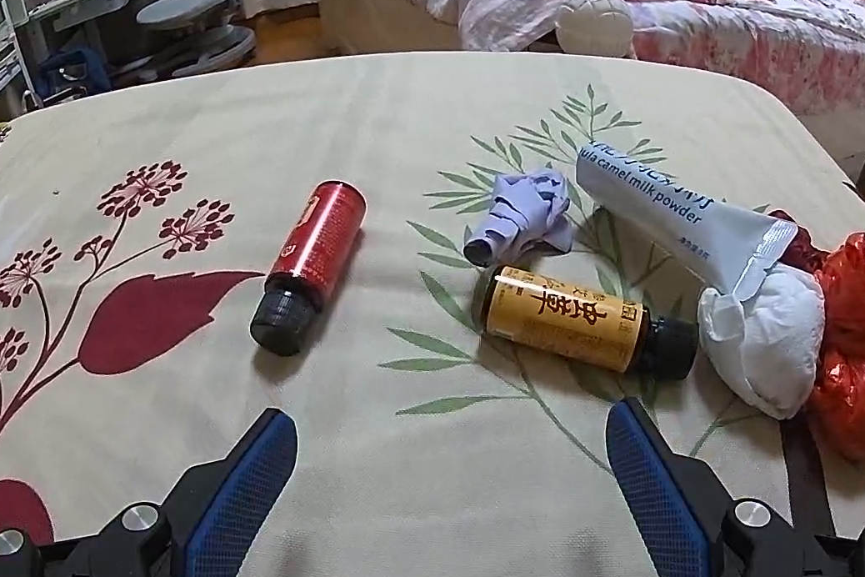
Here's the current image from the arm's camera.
Query: Using the wrist camera's axes, express the position of the red bottle located at (319, 245) relative to the purple cloth located at (527, 212) as left/right, up/down and forward/back distances.
[A] right by 3.0in, down by 0.5in and back by 0.4in
[B] left by 3.0in, down by 0.5in and back by 0.4in
Result: B
Query: Would the red bottle located at (319, 245) be too wide to fit between fingers spread 2in apart?
[A] No
[B] Yes
Result: A
